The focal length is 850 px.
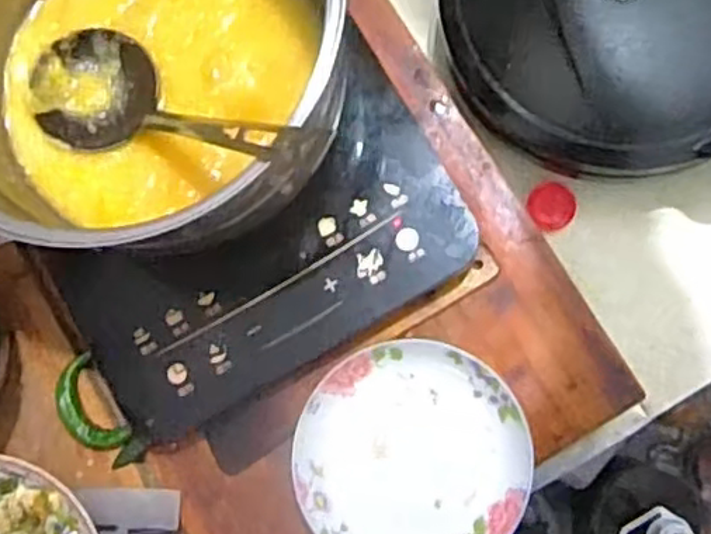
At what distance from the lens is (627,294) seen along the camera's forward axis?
69.3cm

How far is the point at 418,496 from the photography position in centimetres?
64.7

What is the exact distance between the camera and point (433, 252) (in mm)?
631

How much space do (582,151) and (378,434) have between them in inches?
10.69

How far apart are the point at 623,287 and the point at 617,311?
0.021 m

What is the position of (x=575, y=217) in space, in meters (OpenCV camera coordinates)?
(0.183, -0.041, 0.707)

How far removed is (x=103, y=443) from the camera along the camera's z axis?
2.198 feet

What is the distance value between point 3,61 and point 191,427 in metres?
0.315

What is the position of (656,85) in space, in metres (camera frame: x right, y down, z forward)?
(0.218, -0.131, 0.616)

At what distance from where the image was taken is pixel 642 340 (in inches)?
27.09

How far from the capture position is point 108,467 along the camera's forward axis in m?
0.681

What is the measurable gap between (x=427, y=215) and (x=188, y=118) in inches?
7.52

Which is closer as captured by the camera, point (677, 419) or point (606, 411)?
point (606, 411)

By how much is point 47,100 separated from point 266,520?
0.365 m

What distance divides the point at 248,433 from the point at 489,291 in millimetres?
222

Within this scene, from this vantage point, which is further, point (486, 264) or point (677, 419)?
point (677, 419)

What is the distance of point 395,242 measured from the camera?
630mm

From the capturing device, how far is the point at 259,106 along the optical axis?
0.642 m

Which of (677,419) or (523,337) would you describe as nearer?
(523,337)

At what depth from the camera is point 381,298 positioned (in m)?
0.634

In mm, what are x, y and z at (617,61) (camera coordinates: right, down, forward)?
(191, -150, 622)
